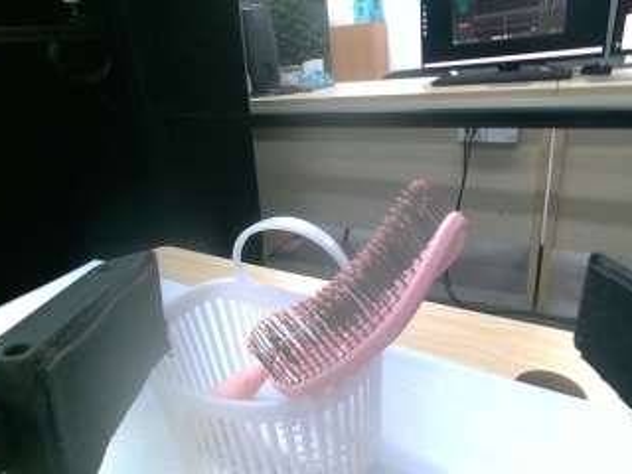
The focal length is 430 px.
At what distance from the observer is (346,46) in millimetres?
4107

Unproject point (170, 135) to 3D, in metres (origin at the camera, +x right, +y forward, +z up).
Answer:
(-0.481, 1.439, 0.339)

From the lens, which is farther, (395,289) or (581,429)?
(581,429)

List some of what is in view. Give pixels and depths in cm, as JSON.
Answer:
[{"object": "brush", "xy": [360, 297], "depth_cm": 17.2}]

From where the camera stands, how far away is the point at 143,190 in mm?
1594

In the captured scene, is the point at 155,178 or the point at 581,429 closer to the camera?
the point at 581,429

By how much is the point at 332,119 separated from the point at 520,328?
0.852 meters

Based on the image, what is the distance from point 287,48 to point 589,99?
10.707 feet

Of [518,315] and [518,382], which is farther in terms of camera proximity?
[518,315]

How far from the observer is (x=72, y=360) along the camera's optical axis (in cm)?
6.2

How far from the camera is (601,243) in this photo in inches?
49.11

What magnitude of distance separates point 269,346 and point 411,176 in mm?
1335

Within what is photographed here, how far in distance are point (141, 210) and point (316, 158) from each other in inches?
26.72

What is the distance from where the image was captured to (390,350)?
345 mm

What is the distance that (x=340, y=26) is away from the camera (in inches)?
159.54

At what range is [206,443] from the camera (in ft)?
0.717

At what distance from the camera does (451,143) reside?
4.393 ft

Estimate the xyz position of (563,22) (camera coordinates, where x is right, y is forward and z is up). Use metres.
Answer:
(0.799, 1.346, 0.691)
